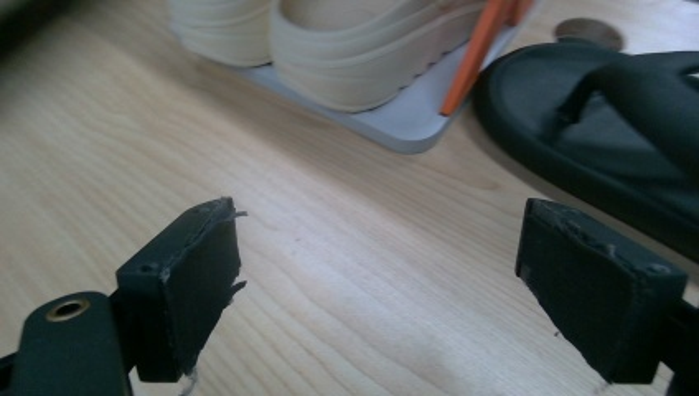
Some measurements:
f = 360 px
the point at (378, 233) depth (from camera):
19.6 cm
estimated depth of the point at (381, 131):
21.7 cm
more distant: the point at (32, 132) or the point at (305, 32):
The point at (32, 132)
